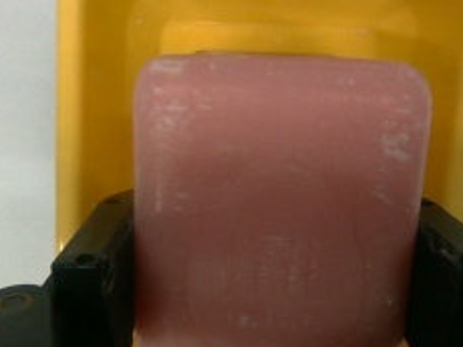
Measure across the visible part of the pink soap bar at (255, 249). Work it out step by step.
True span ≈ 4.5 cm
Edge pixels: (137, 249), (411, 249)
Span in pixels = 411 − 137 = 274 px
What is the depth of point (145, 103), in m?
0.07
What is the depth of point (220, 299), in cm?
7.1
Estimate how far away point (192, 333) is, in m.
0.07
